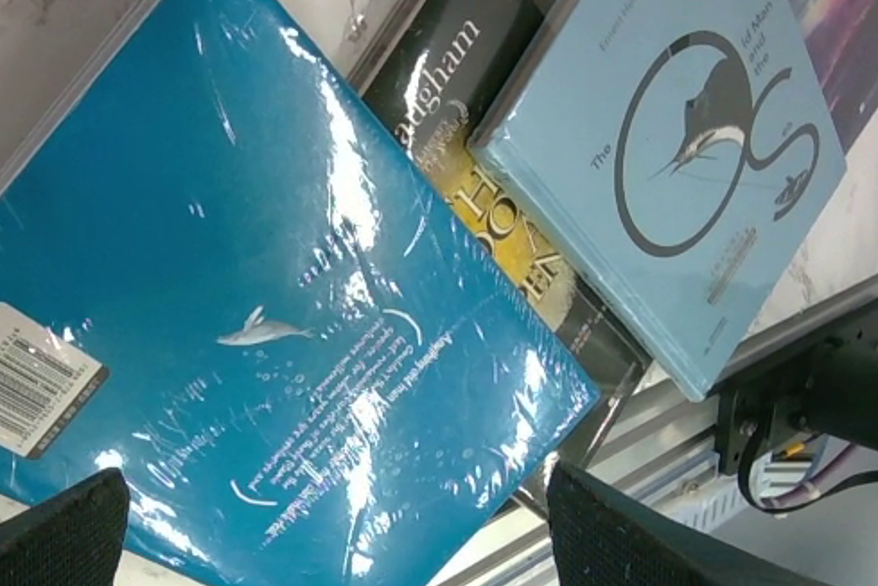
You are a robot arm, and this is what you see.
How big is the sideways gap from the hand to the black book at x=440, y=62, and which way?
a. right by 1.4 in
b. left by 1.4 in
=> a. right by 1.4 in
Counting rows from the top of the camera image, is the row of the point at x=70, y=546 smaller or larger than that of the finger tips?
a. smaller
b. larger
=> b. larger
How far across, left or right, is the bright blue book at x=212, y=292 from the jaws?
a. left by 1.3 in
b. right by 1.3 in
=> a. left by 1.3 in
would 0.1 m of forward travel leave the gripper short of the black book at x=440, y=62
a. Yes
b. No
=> a. Yes
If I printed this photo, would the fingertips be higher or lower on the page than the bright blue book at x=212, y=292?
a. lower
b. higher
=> a. lower
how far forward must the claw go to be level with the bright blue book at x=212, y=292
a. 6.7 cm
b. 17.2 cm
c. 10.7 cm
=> a. 6.7 cm
